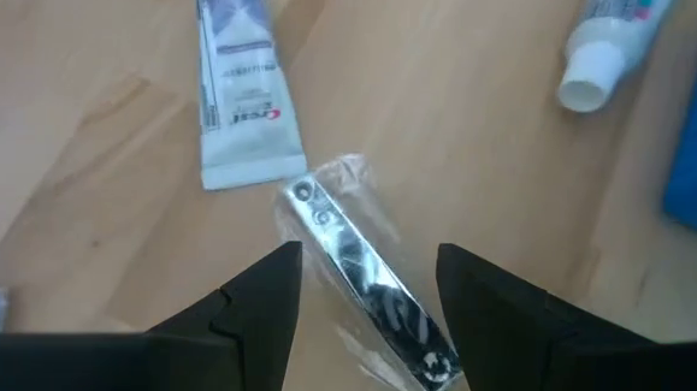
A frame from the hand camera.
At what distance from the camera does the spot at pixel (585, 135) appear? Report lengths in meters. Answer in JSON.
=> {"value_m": 0.145}
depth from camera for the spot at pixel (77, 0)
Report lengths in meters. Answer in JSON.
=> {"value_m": 0.155}
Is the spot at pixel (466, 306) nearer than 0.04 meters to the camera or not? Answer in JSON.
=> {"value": false}
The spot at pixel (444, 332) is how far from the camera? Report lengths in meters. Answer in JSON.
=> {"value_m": 0.128}
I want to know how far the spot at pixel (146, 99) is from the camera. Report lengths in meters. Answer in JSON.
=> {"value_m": 0.145}
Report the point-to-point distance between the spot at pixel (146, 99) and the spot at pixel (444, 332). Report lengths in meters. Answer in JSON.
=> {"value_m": 0.136}
